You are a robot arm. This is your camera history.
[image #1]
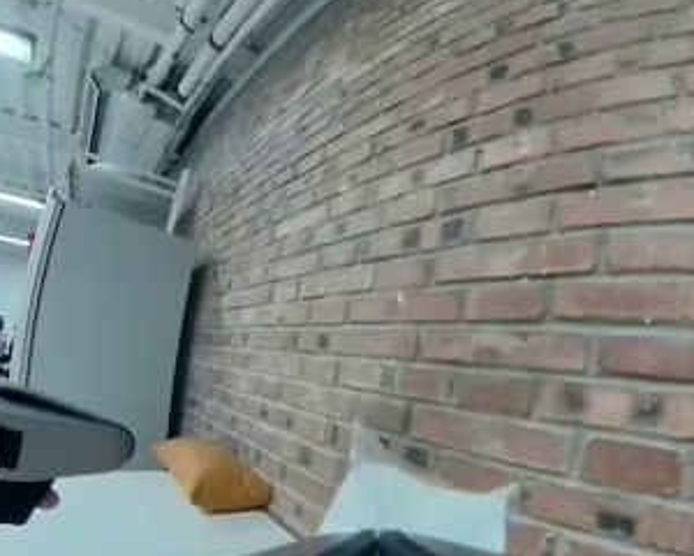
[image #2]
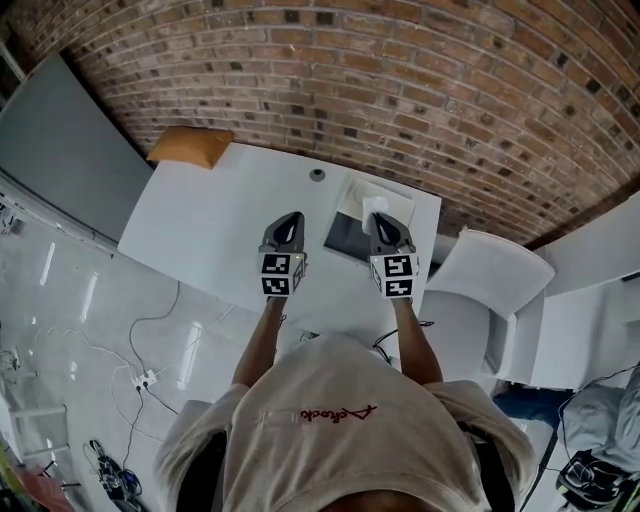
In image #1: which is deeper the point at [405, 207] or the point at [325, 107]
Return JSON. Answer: {"value": "point at [325, 107]"}
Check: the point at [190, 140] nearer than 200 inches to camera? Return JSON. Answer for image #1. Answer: {"value": true}
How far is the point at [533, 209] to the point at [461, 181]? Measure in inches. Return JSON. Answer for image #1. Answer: {"value_in": 5.5}
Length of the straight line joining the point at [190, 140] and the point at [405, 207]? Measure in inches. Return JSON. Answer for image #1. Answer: {"value_in": 99.9}
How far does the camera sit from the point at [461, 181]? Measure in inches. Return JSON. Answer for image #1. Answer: {"value_in": 21.3}
